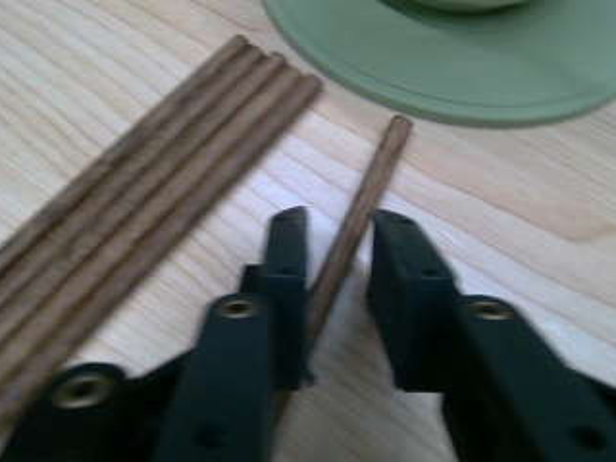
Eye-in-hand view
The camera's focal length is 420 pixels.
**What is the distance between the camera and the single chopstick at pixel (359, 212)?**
Its depth is about 12.0 cm.

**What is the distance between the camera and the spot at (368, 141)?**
Its depth is about 13.2 cm.

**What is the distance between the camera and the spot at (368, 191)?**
Its depth is about 12.3 cm.

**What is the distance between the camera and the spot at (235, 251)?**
Its depth is about 11.4 cm.

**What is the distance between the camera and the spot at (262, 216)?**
Its depth is about 11.9 cm.

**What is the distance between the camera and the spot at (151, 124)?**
Its depth is about 12.5 cm.

